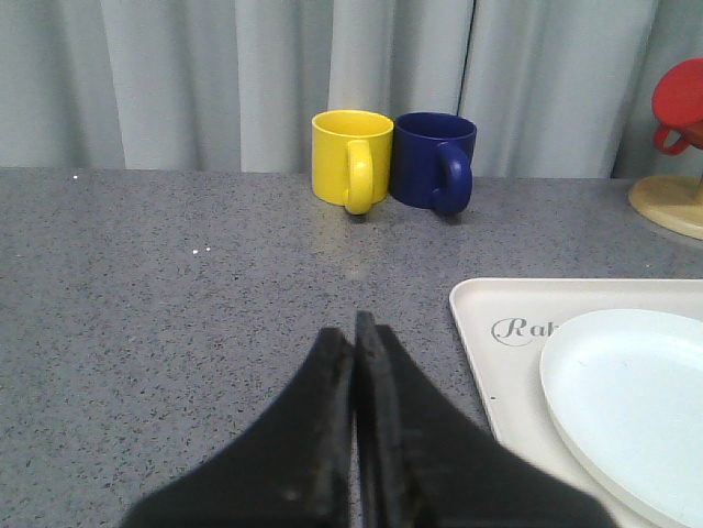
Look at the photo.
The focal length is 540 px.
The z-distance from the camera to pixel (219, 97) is 25 inches.
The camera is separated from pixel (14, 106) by 24 inches.
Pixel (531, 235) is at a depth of 22 inches.
